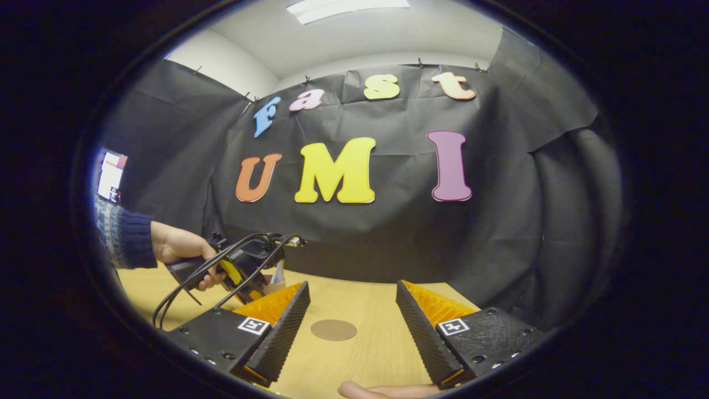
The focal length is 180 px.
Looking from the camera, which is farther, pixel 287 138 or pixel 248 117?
pixel 248 117

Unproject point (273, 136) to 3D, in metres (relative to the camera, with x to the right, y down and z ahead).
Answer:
(-0.501, -0.466, 0.916)

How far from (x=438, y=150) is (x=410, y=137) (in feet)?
0.49

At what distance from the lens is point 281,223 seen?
0.77 m

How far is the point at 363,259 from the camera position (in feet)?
2.20

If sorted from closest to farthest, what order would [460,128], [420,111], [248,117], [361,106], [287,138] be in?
[460,128] < [420,111] < [361,106] < [287,138] < [248,117]

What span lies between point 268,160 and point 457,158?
92.6 cm

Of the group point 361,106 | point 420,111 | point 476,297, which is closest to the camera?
point 476,297

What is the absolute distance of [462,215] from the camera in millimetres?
553

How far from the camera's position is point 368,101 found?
767mm

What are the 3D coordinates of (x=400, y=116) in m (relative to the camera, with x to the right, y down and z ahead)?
(0.199, -0.452, 0.696)

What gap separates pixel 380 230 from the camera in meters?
0.64

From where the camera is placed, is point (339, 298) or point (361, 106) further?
point (361, 106)

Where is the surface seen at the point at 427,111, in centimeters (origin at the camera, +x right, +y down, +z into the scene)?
(32.3, -47.5, 65.0)

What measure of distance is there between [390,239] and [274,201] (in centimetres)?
58.2

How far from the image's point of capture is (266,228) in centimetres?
78.8

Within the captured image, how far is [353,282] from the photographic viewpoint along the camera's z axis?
0.66 m

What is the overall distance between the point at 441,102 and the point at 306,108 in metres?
0.75

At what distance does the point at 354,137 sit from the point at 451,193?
19.25 inches

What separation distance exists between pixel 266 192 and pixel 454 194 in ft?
2.83

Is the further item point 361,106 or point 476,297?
point 361,106

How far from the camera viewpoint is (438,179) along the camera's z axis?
1.858 feet

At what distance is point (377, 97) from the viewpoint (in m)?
0.75
